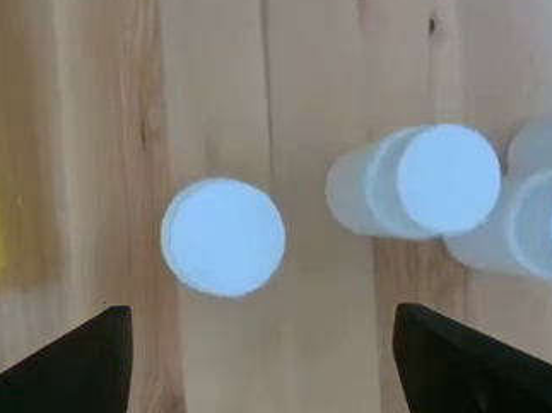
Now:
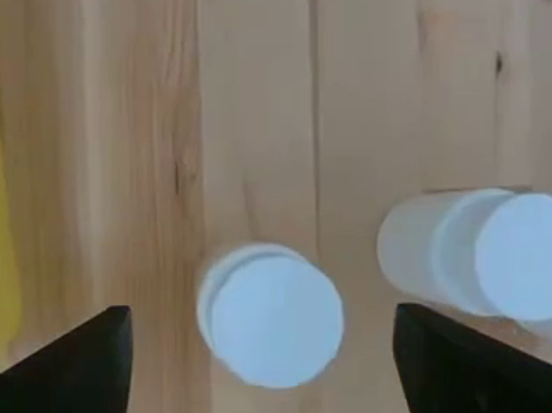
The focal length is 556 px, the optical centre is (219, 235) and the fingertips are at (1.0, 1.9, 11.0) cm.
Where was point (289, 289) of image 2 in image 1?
[242, 211]
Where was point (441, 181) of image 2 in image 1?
[382, 127]
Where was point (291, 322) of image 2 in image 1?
[240, 236]
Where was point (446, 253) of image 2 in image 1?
[376, 184]
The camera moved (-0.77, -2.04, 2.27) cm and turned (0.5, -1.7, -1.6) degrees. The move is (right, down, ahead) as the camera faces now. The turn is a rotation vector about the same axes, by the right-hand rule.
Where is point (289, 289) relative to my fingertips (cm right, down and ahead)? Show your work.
Same point in image 1: (242, 211)
Lens distortion: small
Corrected for the turn = (242, 211) rotated by (-0.5, 1.7, 1.6) degrees = (259, 217)
Parallax in y = 217 - 289 = -72 px
Pixels from centre = 217 - 235 = -18 px
Depth = (focal length * move down - pixels from centre * move ahead) / parallax = (556 * (-2.04) - (-18) * 2.27) / (-72) = (-1134.24 - (-40.86)) / (-72) = -1093.38 / (-72) = 15.2 cm
Right of the camera = (x - centre x) * depth / focal length = (289 - 219) * 15.2 / 556 = 1.9 cm
Down from the camera = (y - centre y) * depth / focal length = (289 - 235) * 15.2 / 556 = 1.5 cm
From the fingertips = (right, down, depth) - fingertips = (1.9, 1.5, 15.2) - (1.0, 1.9, 11.0) = (0.9, -0.4, 4.2) cm
Between the fingers? no
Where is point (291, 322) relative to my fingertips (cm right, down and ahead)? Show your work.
Same point in image 1: (240, 236)
Lens distortion: small
Corrected for the turn = (240, 236) rotated by (-0.5, 1.7, 1.6) degrees = (256, 242)
Parallax in y = 242 - 322 = -80 px
Pixels from centre = 242 - 235 = 7 px
Depth = (focal length * move down - pixels from centre * move ahead) / parallax = (556 * (-2.04) - 7 * 2.27) / (-80) = (-1134.24 - 15.89) / (-80) = -1150.13 / (-80) = 14.4 cm
Right of the camera = (x - centre x) * depth / focal length = (291 - 219) * 14.4 / 556 = 1.9 cm
Down from the camera = (y - centre y) * depth / focal length = (322 - 235) * 14.4 / 556 = 2.3 cm
From the fingertips = (right, down, depth) - fingertips = (1.9, 2.3, 14.4) - (1.0, 1.9, 11.0) = (0.9, 0.4, 3.4) cm
Between the fingers? no
